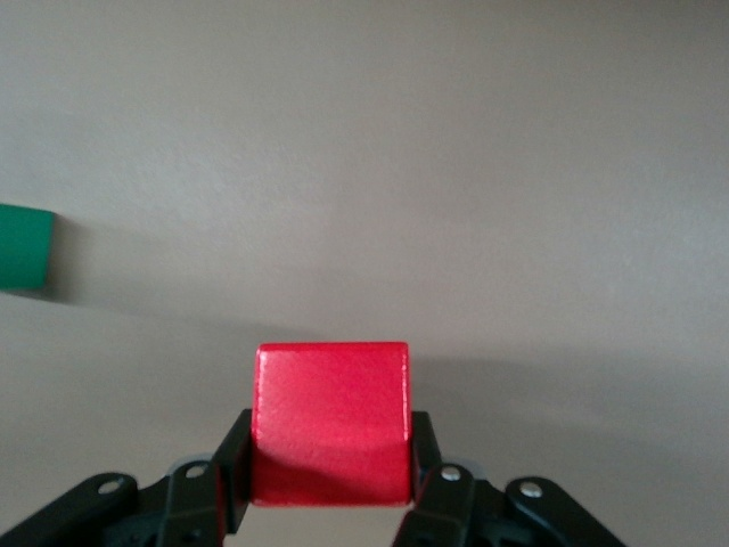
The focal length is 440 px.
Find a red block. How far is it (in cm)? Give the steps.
Location: (330, 427)
Opposite edges: (331, 343), (331, 505)
Apparent span = 505 - 343 = 162 px
Real span ≈ 4.7 cm
Depth = focal length · real span / apparent span = 440 · 4.7 / 162 = 12.8 cm
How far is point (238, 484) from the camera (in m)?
0.13
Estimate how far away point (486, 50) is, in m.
0.26
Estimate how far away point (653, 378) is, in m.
0.25
